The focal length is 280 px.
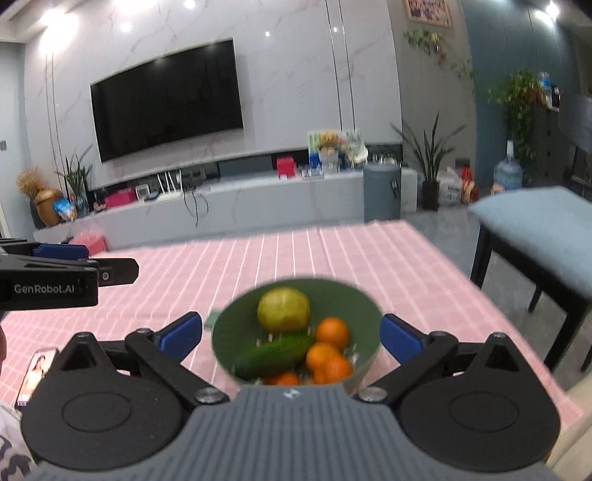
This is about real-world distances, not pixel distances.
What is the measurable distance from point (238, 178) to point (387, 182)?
3.625 ft

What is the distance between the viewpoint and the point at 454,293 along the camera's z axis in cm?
41.5

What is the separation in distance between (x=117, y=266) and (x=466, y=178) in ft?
8.135

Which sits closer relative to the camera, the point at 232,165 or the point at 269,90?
the point at 269,90

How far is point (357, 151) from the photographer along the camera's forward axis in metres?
1.886

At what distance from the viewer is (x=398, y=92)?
1.759m

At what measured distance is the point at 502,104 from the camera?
168.3 cm

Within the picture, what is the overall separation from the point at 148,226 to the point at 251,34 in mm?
1639

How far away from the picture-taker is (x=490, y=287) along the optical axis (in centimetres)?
101.9

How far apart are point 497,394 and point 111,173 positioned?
2574mm

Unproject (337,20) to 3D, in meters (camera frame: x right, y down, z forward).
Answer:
(0.341, -1.707, 1.509)

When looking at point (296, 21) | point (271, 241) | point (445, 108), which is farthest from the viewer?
point (445, 108)

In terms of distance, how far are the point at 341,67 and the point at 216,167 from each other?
1.216 m

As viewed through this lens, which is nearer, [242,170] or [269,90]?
[269,90]

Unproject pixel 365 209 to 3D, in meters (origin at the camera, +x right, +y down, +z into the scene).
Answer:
(0.481, -0.264, 1.765)

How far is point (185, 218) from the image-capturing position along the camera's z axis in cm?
186.4

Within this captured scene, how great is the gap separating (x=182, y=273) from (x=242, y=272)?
14.7 cm

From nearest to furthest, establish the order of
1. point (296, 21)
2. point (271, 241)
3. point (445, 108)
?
point (271, 241)
point (296, 21)
point (445, 108)

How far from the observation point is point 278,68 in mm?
1682

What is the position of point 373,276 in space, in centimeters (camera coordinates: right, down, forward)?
(15.4, 5.1, 50.4)

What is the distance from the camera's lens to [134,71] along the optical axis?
1.521 m

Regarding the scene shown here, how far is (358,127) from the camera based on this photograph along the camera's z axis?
188.5cm
